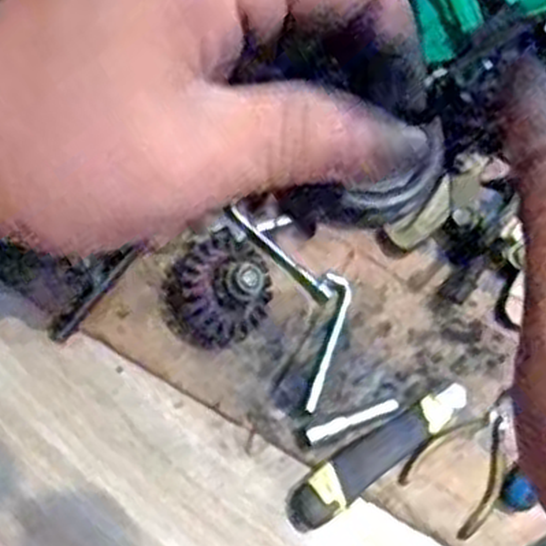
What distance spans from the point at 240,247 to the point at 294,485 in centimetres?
19.6

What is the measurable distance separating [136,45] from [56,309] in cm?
59.1

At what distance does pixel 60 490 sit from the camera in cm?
72.9

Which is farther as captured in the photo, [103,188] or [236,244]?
[236,244]

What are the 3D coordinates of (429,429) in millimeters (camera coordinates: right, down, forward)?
(122, 123, 740)

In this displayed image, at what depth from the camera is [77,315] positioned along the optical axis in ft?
2.507

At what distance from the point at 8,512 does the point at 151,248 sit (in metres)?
0.243

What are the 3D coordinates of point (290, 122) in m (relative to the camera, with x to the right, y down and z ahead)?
(0.004, -0.033, 0.215)

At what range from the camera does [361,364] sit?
0.765 metres

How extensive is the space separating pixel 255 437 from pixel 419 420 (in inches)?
5.12

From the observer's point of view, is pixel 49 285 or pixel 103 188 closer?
pixel 103 188

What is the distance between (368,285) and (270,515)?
0.204 meters

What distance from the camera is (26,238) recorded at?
8.12 inches

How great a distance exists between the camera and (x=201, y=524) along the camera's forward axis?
729 millimetres

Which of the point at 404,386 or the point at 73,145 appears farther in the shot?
the point at 404,386

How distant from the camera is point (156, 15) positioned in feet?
0.651

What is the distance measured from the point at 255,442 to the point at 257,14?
0.572 metres

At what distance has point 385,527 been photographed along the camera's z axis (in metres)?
0.723

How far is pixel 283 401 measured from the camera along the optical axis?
75.3 cm

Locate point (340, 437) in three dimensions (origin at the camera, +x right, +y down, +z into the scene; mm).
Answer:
(53, 129, 735)

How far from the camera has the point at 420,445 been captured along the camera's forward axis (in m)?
0.738
